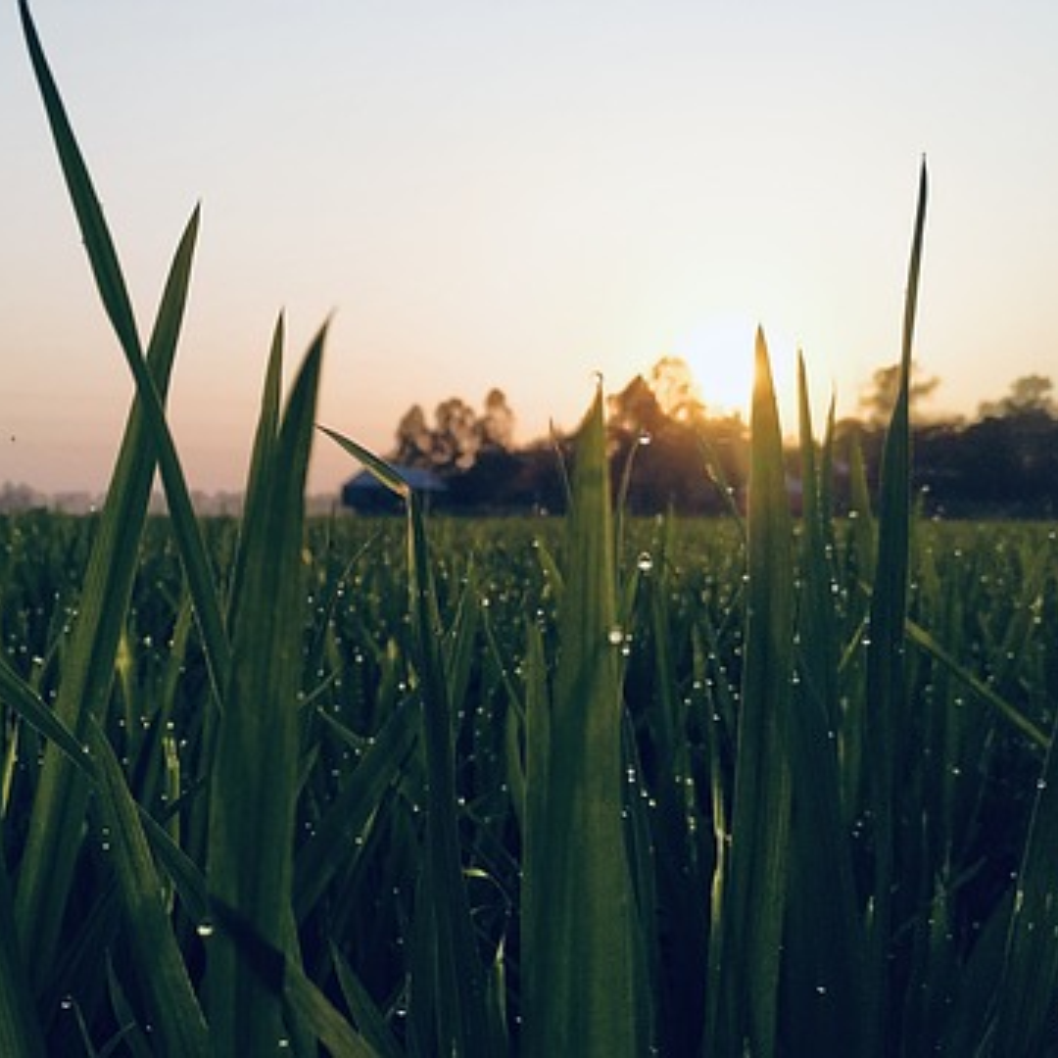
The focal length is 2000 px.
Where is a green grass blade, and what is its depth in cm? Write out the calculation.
Location: (891, 645)
Endpoints: (874, 1033), (921, 168)
Size in pixels = √((921 - 874)² + (1033 - 168)²) = 866 px
Physical size ≈ 18.0 cm
Distance from the camera = focal length · physical size / size in pixels = 2000 · 18.0 / 866 = 41.6 cm
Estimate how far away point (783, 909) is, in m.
0.415
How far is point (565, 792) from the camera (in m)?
0.389
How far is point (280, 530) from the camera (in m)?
0.391
